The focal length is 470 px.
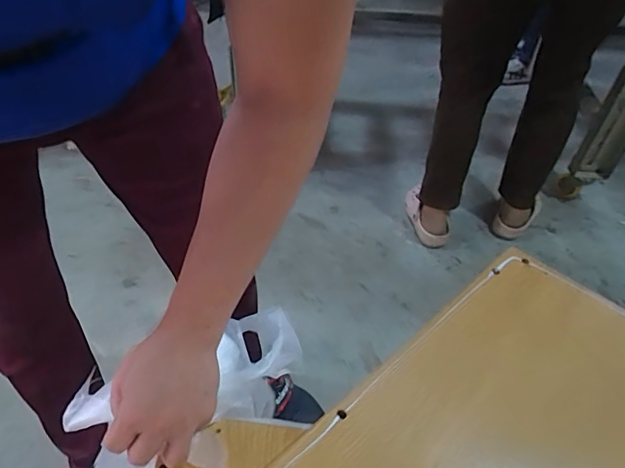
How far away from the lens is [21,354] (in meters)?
0.58

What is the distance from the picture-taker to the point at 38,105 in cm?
37.4

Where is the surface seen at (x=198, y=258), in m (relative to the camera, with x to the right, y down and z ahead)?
(-0.094, 0.021, 0.371)

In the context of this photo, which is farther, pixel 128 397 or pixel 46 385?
pixel 46 385

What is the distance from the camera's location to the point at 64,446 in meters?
0.72

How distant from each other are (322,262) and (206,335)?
0.92 metres

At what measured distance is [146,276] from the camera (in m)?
1.18

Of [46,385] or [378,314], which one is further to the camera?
[378,314]

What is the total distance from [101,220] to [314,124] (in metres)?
1.23

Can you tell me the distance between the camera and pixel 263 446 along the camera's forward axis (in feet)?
1.38

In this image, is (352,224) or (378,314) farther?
(352,224)

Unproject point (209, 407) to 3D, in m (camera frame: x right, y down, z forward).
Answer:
(-0.088, 0.148, 0.376)

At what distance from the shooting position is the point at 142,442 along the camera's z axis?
0.35m

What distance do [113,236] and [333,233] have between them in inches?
25.93

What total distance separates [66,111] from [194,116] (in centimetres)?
14.6

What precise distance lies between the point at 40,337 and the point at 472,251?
1.09 m

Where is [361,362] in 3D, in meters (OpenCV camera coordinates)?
(0.110, 0.298, 1.051)

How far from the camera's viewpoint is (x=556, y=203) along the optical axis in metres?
1.44

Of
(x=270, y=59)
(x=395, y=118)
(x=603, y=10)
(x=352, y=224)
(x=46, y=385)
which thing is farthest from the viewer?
(x=395, y=118)

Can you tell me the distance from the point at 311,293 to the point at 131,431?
86.3cm

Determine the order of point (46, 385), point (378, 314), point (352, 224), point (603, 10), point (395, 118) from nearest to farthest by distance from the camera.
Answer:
1. point (46, 385)
2. point (603, 10)
3. point (378, 314)
4. point (352, 224)
5. point (395, 118)

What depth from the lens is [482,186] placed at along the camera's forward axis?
1516 millimetres

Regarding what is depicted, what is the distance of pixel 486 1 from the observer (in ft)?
3.12
